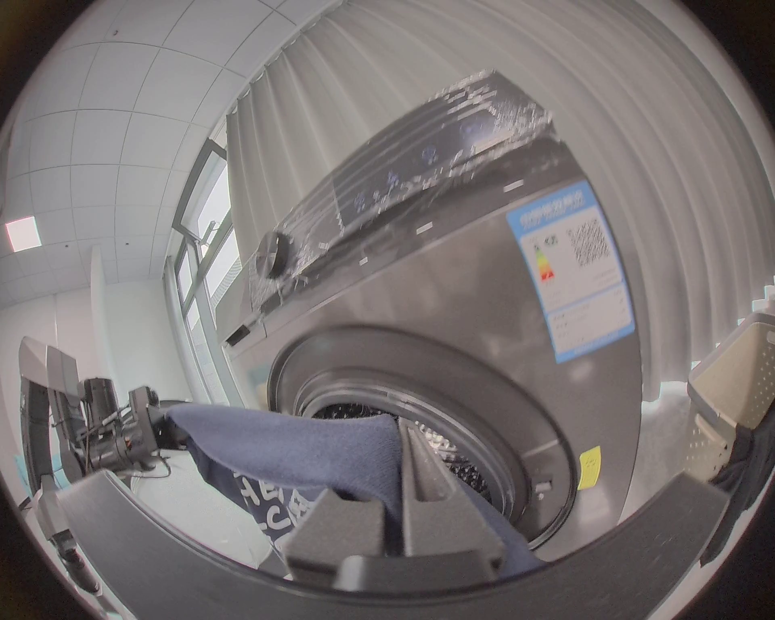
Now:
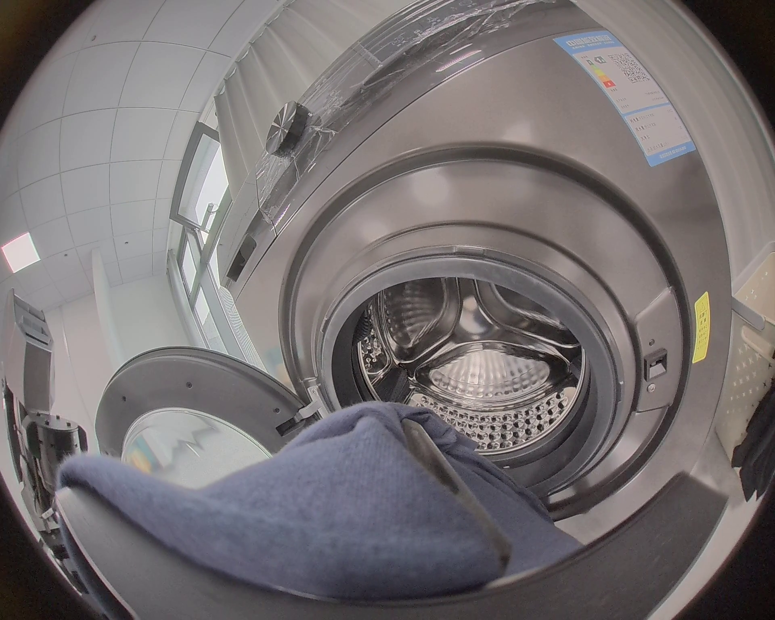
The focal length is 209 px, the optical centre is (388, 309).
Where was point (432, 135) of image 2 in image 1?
[376, 314]
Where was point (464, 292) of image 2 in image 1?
hidden
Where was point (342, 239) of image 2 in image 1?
[315, 358]
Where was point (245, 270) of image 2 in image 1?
[241, 343]
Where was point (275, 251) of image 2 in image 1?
[265, 345]
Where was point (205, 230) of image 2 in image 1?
[205, 244]
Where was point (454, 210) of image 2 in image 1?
[389, 367]
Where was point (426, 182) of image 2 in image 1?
[372, 342]
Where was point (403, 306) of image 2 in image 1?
hidden
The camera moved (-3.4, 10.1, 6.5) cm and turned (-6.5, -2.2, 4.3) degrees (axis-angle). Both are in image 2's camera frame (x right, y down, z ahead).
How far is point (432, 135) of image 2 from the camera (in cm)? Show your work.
Match in image 1: (376, 314)
Lens distortion: too large to triangulate
Depth ~ 11.5 cm
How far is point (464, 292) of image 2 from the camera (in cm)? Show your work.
Match in image 1: hidden, so can't triangulate
Depth ~ 41.7 cm
